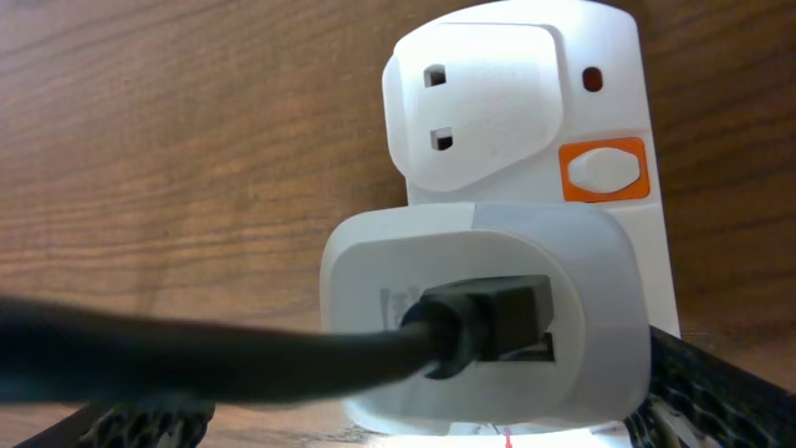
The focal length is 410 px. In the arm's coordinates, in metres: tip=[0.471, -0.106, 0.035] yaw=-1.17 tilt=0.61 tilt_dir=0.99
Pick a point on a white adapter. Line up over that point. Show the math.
White adapter: at (518, 113)
Spot straight below the gripper: (393, 370)
Gap right in the image ≈ 0.027 m
Gap up in the image ≈ 0.064 m
Image right, in the arm's axes = (cos(yaw), sin(yaw)) = (cos(-1.17), sin(-1.17)) = (0.390, -0.921)
Image up, in the arm's axes = (-sin(yaw), cos(yaw)) = (0.921, 0.390)
Move = gap right × image right + gap up × image up = 0.027 × (0.390, -0.921) + 0.064 × (0.921, 0.390) = (0.069, 0.000) m
Goal = tip + move = (0.471, -0.106) + (0.069, 0.000) = (0.540, -0.106) m
Distance to move = √(0.069² + 0.000²) = 0.069 m
Lined up before moving (within 0.02 m)? 0.069 ≥ 0.02, so no
